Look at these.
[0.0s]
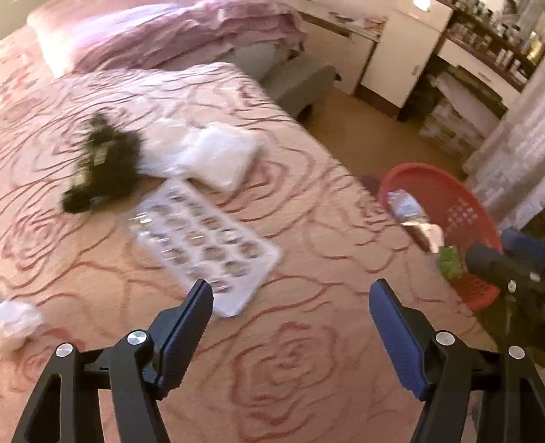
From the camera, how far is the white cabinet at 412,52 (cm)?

104.8 centimetres

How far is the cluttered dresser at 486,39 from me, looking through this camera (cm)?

88.6 centimetres

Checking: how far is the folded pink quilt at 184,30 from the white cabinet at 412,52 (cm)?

114.0 centimetres

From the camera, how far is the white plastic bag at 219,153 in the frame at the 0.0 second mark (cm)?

18.8 centimetres

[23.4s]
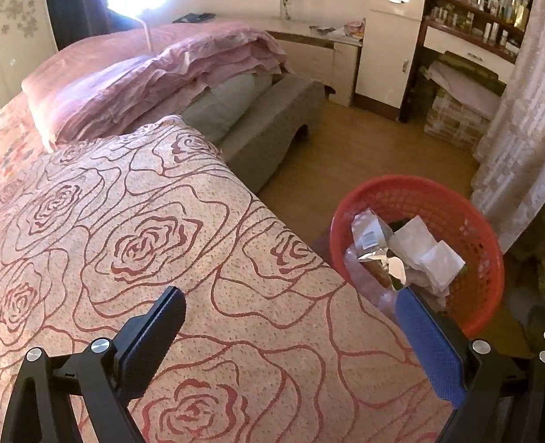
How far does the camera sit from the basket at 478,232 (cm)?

26.1 centimetres

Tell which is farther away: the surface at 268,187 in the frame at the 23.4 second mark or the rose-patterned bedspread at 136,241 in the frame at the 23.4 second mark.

The surface at 268,187 in the frame at the 23.4 second mark

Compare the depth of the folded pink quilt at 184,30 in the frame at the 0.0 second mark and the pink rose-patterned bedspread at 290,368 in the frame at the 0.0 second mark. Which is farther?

The folded pink quilt

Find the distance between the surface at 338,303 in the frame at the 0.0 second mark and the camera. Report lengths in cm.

15.8 centimetres

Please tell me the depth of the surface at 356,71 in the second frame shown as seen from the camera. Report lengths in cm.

127.6 centimetres

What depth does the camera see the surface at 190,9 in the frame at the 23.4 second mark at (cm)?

195.8 centimetres

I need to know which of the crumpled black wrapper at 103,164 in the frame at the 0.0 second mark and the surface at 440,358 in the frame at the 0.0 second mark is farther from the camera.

The crumpled black wrapper at 103,164 in the frame at the 0.0 second mark

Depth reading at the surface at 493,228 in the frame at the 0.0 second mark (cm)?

28.7 centimetres

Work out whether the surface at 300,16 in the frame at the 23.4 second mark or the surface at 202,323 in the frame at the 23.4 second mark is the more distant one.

The surface at 300,16 in the frame at the 23.4 second mark

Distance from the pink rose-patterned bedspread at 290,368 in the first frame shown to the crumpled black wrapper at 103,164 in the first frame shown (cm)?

15.5 centimetres

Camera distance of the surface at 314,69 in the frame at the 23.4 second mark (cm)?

139.2 centimetres

